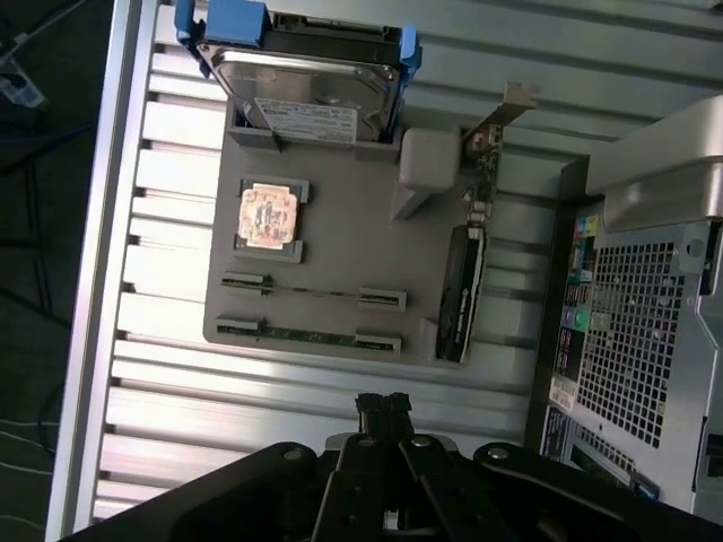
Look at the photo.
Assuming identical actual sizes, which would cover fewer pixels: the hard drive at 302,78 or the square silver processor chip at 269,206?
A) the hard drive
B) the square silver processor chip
B
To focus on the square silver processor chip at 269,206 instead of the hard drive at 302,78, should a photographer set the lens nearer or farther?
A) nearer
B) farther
B
